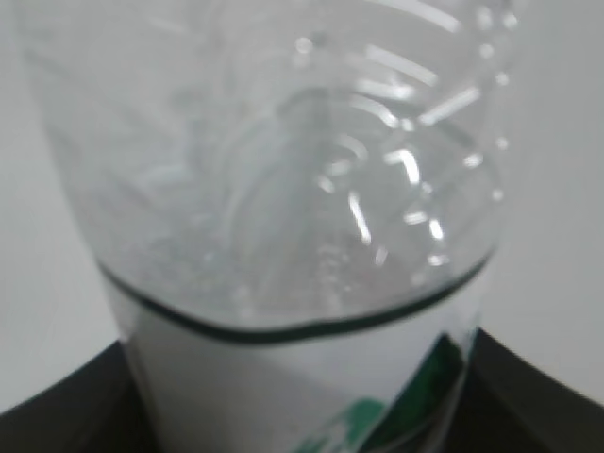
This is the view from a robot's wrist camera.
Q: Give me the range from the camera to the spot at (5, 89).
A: It's roughly 28.1 cm from the lens.
